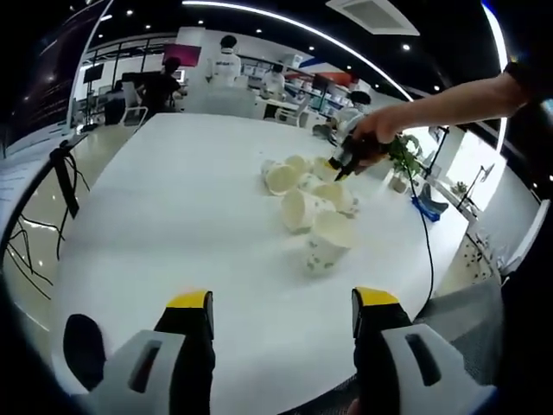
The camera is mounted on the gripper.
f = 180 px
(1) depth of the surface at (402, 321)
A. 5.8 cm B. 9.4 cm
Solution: A
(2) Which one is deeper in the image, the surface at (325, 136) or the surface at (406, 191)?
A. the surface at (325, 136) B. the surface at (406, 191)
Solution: A
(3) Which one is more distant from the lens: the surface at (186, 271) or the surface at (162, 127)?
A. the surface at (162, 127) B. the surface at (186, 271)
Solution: A
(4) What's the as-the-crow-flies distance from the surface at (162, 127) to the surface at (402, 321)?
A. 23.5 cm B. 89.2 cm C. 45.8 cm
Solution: B
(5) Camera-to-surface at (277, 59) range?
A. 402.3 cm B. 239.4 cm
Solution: A
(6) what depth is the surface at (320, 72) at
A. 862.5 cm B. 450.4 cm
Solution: B
